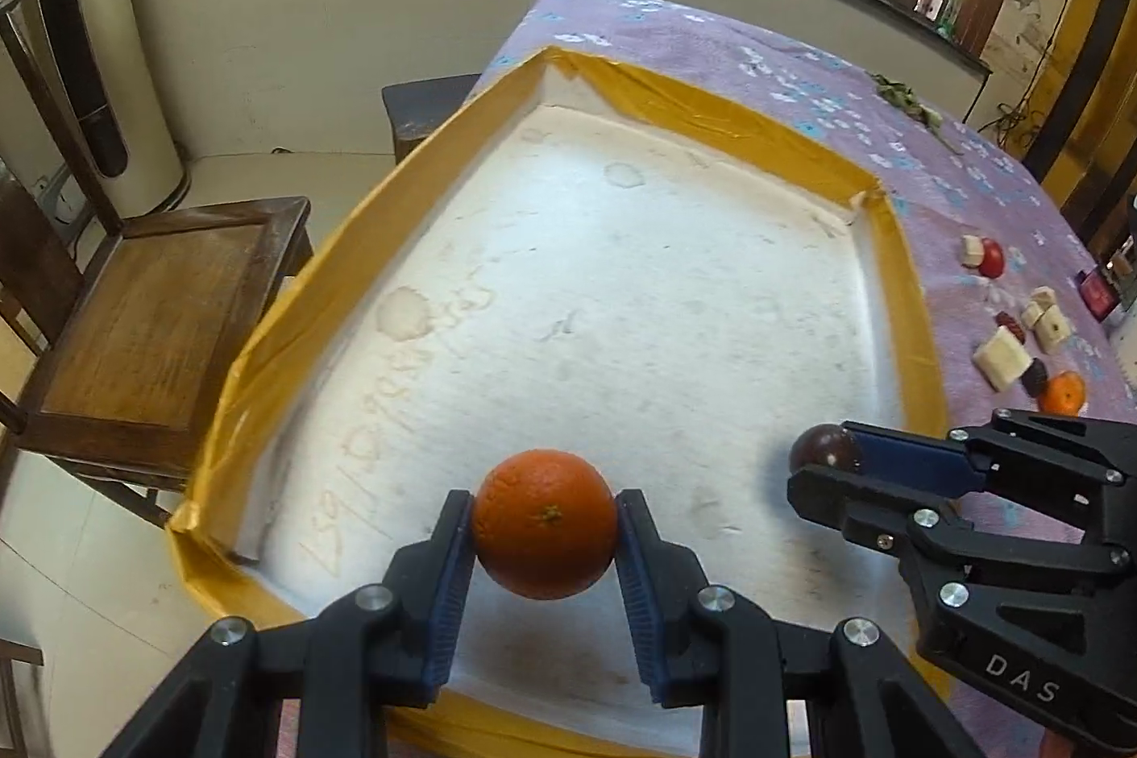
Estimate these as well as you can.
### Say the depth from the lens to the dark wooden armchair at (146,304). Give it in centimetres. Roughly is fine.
51 centimetres

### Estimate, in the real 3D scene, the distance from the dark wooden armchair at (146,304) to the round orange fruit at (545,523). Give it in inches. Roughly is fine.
27 inches

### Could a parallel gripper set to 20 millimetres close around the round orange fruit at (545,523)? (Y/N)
N

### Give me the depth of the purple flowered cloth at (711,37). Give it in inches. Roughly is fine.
16 inches

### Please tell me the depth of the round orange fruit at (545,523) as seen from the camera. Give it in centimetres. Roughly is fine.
10 centimetres

